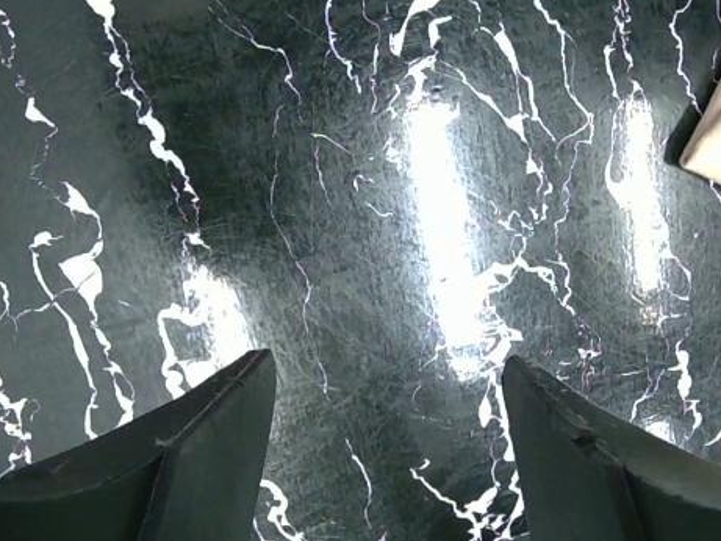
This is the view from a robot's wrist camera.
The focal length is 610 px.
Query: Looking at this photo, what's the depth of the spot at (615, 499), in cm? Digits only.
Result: 7.5
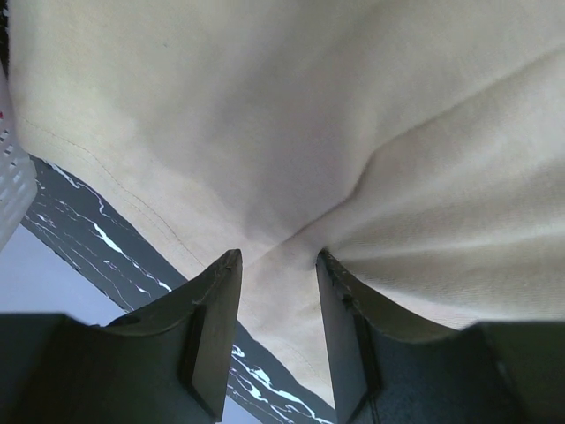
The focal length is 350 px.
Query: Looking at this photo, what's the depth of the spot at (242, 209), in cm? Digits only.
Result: 15.3
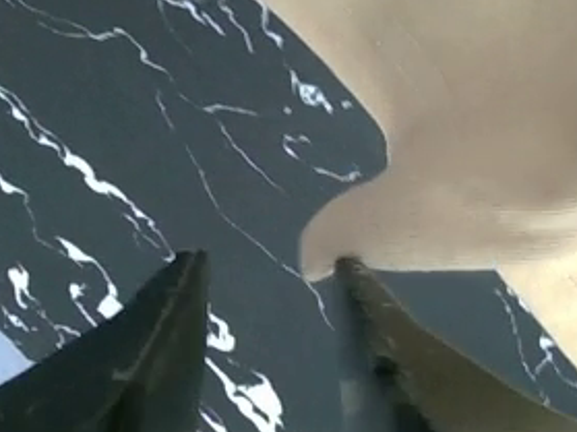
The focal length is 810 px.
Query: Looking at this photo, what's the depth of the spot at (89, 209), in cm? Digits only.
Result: 27.5
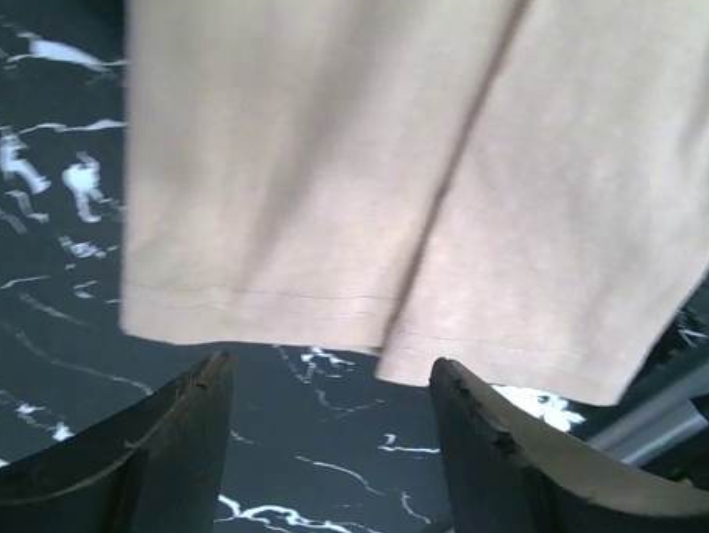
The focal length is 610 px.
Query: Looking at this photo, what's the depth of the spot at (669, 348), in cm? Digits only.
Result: 25.3
